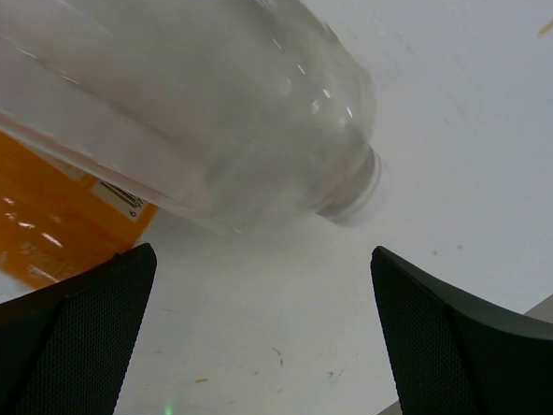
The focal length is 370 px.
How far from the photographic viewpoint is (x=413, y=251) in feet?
0.947

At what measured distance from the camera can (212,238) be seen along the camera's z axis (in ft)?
0.768

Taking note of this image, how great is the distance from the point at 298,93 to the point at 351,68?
3.0 centimetres

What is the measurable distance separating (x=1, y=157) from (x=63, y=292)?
63mm

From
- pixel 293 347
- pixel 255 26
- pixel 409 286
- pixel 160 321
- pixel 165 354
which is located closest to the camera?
pixel 409 286

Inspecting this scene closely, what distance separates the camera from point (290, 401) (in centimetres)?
40.5

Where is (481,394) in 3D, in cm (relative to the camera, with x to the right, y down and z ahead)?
(3.8, 3.5, 6.7)

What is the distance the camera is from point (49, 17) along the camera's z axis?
0.476 feet

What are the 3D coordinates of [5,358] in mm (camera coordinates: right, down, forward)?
(-51, 29, 69)

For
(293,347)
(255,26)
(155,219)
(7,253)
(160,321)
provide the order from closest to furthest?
(7,253), (255,26), (155,219), (160,321), (293,347)

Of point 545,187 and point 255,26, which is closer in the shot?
point 255,26

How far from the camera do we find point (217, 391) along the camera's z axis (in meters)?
0.355

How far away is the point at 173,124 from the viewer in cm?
18.3

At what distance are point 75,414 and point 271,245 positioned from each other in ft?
0.546

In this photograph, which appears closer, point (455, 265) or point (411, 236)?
point (411, 236)

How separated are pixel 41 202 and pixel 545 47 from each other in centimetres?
26.2

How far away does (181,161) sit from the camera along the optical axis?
196mm

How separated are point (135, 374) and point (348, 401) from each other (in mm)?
266

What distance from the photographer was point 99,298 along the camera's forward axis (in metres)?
0.104

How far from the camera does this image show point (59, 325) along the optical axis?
3.35 inches

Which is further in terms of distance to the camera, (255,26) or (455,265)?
(455,265)

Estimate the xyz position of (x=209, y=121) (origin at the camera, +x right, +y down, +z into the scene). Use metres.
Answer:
(-0.034, -0.043, 0.186)

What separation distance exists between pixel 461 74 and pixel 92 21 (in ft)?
0.613
